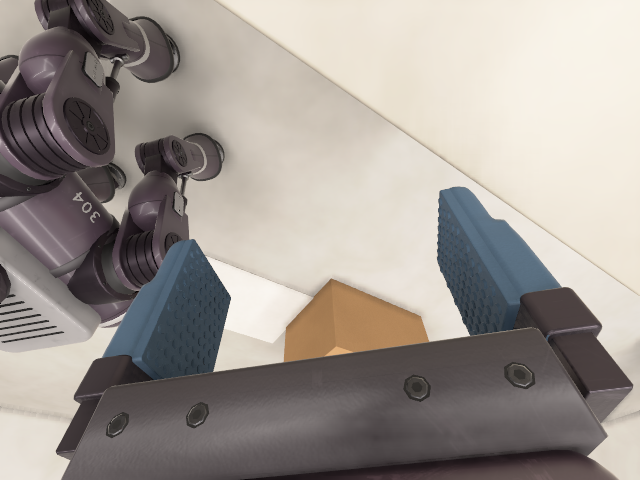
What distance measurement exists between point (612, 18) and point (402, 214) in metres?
1.042

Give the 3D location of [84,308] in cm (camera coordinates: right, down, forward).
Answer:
(-39.3, 11.4, 52.4)

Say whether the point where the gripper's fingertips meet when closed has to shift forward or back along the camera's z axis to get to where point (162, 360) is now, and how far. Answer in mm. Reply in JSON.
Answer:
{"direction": "back", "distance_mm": 38}

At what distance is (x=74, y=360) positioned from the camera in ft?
5.543

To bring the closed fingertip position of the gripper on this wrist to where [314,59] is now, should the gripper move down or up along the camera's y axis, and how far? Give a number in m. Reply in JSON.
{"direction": "up", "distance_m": 0.063}

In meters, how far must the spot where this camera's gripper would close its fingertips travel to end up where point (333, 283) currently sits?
1.188

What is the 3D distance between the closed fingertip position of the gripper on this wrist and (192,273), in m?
0.051

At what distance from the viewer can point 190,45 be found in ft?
2.533

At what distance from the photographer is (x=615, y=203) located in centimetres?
14.2

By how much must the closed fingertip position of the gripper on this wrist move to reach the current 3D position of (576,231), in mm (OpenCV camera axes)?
(124, -9, 21)

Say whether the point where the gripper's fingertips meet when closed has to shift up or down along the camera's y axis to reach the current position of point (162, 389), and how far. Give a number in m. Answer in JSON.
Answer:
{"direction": "down", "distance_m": 0.028}

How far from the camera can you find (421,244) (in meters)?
1.213

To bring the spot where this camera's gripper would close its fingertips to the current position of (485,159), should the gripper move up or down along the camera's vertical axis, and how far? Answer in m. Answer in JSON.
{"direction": "up", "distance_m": 0.037}

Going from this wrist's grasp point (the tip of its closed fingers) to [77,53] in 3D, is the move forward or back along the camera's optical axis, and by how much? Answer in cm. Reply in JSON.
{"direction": "forward", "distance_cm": 28.9}

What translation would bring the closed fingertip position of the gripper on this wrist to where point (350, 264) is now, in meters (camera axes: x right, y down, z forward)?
(0.123, 0.095, 1.142)

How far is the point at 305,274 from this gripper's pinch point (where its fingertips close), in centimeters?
118.3

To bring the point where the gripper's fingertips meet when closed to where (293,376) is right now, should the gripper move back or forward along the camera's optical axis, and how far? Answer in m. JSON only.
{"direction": "back", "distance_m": 0.067}

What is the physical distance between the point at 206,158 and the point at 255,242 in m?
0.439

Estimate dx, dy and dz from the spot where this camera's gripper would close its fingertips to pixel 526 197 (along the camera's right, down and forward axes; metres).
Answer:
(0.091, -0.023, 0.008)

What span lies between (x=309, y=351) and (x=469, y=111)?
1215 mm
